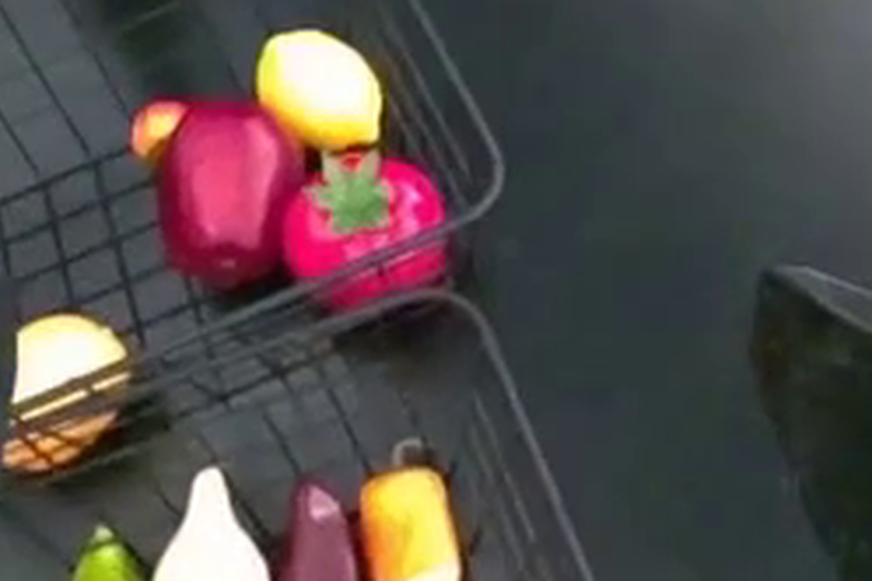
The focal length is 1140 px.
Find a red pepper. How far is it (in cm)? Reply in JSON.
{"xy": [232, 162], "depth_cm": 50.8}
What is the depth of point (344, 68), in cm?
54.8
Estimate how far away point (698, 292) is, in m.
0.50
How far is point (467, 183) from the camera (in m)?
0.55
